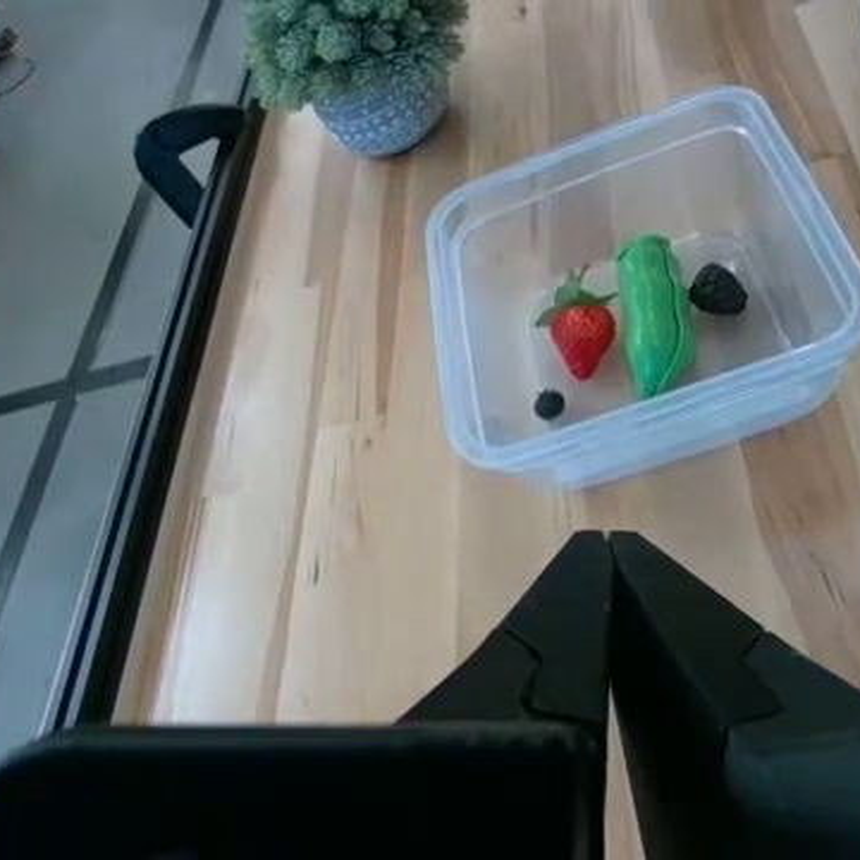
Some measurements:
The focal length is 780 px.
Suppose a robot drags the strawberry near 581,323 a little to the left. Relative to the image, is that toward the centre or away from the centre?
toward the centre
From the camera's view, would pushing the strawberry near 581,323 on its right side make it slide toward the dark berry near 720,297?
no
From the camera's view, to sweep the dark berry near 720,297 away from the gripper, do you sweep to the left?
no
